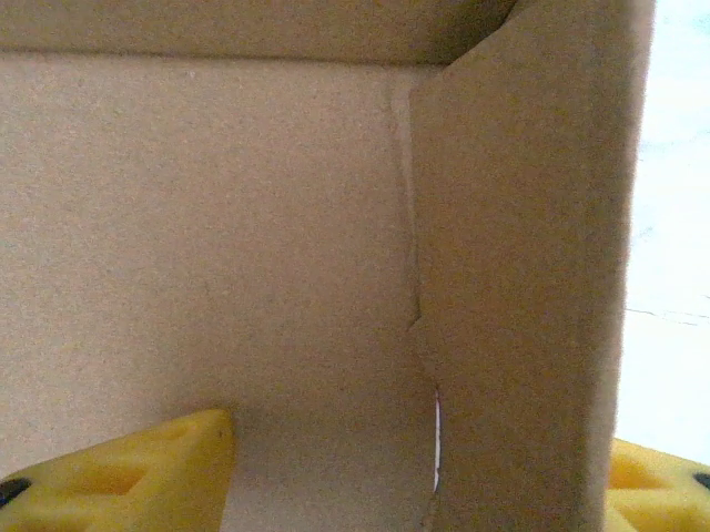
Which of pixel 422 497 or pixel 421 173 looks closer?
pixel 421 173

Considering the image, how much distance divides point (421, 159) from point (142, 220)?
0.205ft

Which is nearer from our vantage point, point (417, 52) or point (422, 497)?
point (417, 52)

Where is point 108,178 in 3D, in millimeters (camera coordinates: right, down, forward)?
(-52, -19, 93)

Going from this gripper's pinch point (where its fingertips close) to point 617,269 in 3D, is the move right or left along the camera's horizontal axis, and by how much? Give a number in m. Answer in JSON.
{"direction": "right", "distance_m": 0.028}

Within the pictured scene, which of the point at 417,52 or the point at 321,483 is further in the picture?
the point at 321,483

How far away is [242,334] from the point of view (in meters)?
0.103

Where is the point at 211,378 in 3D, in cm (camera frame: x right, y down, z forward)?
(-3.3, 2.7, 10.4)

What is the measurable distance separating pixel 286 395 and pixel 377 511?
0.141ft

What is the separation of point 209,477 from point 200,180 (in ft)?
0.199

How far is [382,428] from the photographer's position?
0.369ft

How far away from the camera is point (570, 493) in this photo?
5.8 centimetres

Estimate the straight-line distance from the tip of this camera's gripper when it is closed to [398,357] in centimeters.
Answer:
2.4

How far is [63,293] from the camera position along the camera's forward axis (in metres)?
0.096

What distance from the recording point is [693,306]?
122 millimetres

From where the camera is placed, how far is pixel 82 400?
0.101 meters

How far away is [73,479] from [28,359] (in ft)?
0.149

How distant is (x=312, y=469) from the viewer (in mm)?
113

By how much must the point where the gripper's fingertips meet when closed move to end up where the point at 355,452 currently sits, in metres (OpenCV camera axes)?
(0.000, 0.014, 0.021)

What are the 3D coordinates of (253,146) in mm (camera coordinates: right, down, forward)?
(-21, -27, 96)

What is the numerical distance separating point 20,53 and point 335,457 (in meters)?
0.115

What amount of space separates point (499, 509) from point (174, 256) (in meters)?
0.082

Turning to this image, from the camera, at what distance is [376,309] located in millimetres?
107

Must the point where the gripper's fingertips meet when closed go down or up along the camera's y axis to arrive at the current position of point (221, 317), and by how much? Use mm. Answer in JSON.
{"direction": "up", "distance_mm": 23}

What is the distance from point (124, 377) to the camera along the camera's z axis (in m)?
0.101
